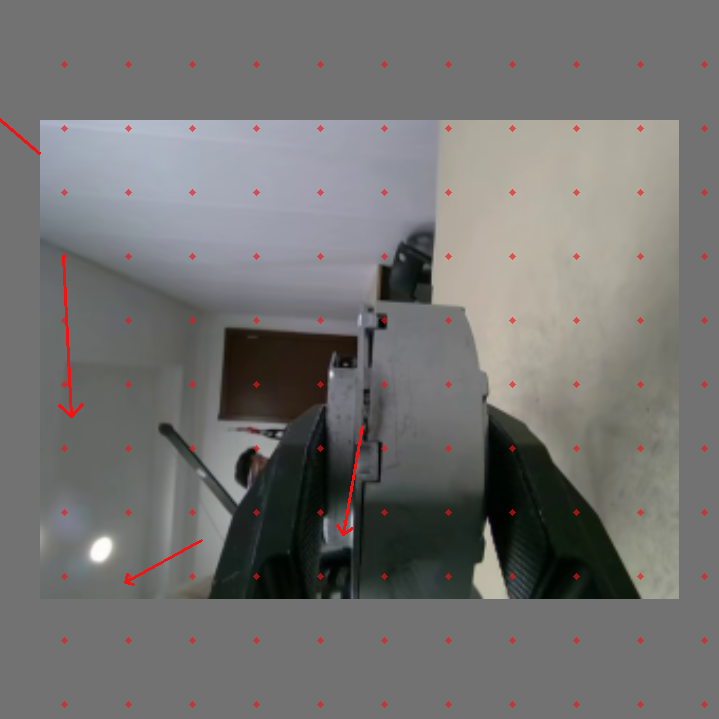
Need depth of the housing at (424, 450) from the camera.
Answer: The depth is 7.6 centimeters.
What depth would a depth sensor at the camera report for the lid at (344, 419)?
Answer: Depth: 8.5 centimeters.
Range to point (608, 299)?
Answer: About 19.2 centimeters from the camera.
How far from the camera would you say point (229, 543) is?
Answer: Approximately 6.3 centimeters.
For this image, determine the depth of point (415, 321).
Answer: That's 9.0 centimeters.
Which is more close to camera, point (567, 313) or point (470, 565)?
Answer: I'd say point (470, 565).
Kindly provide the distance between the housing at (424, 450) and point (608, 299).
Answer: It comes to 16.7 centimeters.
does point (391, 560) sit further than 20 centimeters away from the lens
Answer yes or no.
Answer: no
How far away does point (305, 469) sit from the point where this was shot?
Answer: Point (305, 469) sits about 7.1 centimeters away.
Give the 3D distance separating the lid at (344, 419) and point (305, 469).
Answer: Roughly 1.7 centimeters in a straight line.
